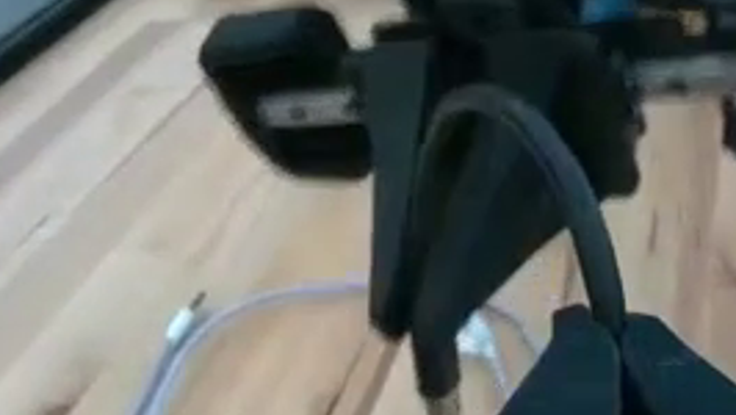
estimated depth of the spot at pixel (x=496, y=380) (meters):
0.395
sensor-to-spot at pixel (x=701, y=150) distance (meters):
0.495
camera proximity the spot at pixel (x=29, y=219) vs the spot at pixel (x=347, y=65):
spot at pixel (x=347, y=65)
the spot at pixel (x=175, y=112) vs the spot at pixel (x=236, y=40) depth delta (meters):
0.321
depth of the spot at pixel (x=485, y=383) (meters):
0.396
